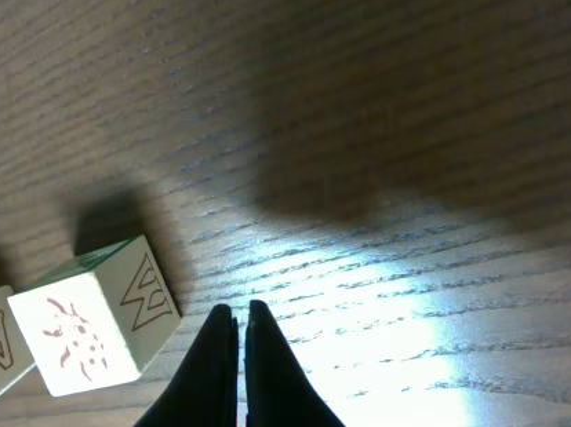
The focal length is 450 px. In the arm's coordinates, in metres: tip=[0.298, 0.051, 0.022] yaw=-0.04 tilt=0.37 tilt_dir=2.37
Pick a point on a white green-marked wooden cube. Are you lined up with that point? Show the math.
White green-marked wooden cube: pixel (95, 311)
Going straight down, the gripper lands at: (265, 279)
Error right in the image ≈ -0.036 m
Error up in the image ≈ 0.000 m
Image right, in the arm's axes = (cos(yaw), sin(yaw)) = (cos(-0.04), sin(-0.04)) = (0.999, -0.040)
Image up, in the arm's axes = (-sin(yaw), cos(yaw)) = (0.040, 0.999)
Move = error right · image right + error up · image up = -0.036 · (0.999, -0.040) + 0.000 · (0.040, 0.999) = (-0.036, 0.001) m
Goal = tip + move = (0.298, 0.051) + (-0.036, 0.001) = (0.262, 0.052) m
Distance to move = √((-0.036)² + 0.001²) = 0.036 m
Lined up (within 0.02 m)? 0.036 ≥ 0.02, so no
